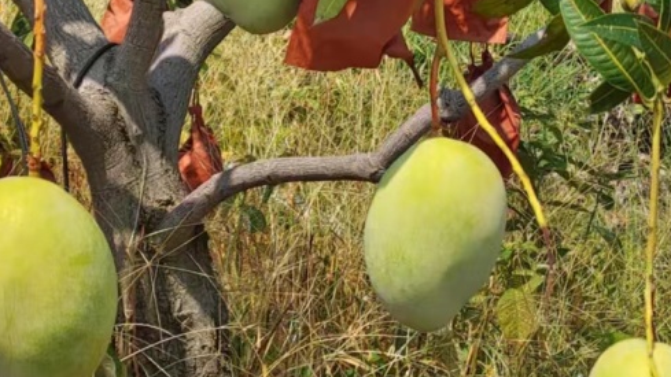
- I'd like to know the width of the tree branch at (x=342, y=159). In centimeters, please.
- approx. 2.4 centimeters
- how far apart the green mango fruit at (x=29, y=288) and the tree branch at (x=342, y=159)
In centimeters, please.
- approx. 92.7 centimeters
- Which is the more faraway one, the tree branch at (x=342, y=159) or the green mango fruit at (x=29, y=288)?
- the tree branch
